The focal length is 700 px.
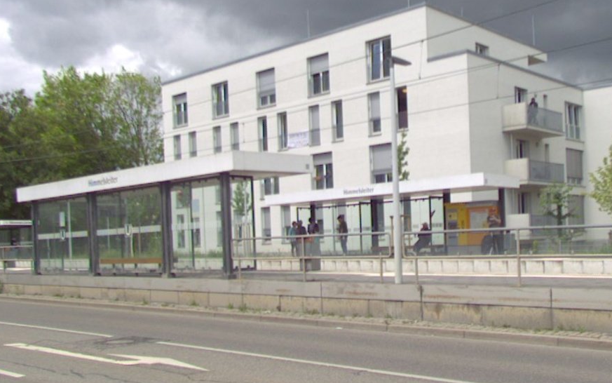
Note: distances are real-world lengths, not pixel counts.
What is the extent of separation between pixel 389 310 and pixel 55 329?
609 cm

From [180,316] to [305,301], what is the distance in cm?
284

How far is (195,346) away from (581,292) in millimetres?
5671

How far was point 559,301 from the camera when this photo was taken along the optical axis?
33.3 feet

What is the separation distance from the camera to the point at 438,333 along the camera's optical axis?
35.3 ft

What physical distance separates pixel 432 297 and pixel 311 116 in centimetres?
3417

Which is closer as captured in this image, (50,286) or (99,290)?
(99,290)

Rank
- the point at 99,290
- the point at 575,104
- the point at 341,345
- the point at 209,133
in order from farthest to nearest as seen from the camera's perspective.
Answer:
the point at 209,133, the point at 575,104, the point at 99,290, the point at 341,345

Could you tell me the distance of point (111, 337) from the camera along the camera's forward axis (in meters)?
11.5

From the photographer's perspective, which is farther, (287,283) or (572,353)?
(287,283)

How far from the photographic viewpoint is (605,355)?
839 cm

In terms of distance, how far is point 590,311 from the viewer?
32.1 feet

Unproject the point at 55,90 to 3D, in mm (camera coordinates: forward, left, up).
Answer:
(67248, 23097, 9004)

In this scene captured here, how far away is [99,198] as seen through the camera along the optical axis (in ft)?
65.2

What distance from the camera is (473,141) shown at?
121ft

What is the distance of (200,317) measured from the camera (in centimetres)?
1450

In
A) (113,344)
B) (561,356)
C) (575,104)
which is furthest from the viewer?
(575,104)

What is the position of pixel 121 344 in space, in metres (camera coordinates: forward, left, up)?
(10.39, 2.71, -2.20)

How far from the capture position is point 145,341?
1075 centimetres

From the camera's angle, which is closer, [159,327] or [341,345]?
[341,345]

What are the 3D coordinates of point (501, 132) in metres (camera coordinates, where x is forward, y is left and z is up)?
(39.16, -11.05, 3.26)

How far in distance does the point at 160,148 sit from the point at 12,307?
5171 centimetres

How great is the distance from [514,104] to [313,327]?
29766mm
